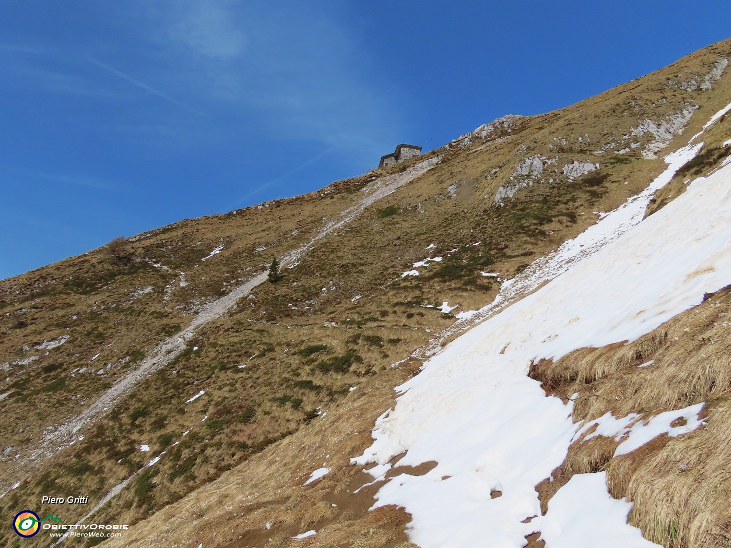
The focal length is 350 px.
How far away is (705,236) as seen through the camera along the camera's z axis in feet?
36.1

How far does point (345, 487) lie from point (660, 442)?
361 inches

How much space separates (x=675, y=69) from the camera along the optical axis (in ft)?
227

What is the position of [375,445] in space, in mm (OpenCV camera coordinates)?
(399, 6735, 13672)

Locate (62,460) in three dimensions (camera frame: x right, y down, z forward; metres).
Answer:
(-23.79, 14.61, 27.41)

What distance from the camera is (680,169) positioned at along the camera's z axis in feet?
87.0

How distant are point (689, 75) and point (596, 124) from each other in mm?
22071

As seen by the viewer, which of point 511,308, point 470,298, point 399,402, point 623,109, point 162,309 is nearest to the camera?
point 399,402

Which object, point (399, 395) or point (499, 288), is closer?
point (399, 395)

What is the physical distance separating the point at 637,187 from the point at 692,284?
1735 inches

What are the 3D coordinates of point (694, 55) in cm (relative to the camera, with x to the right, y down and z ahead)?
(6906, -4602, 7338)

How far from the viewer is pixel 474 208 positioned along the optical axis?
56969 millimetres

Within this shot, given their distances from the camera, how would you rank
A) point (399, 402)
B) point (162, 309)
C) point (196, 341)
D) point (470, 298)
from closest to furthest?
point (399, 402), point (470, 298), point (196, 341), point (162, 309)

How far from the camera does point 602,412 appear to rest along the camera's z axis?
7.29 meters

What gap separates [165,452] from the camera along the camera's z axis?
83.7ft

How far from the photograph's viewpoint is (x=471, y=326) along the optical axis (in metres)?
26.6

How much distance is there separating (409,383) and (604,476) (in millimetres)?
13740

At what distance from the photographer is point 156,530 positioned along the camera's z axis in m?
16.0

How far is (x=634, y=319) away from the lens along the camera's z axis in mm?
9492

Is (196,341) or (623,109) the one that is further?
(623,109)

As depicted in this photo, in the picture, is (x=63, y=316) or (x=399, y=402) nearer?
(x=399, y=402)

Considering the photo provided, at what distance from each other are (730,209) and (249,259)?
62.9m

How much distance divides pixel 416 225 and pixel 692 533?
58.1 m
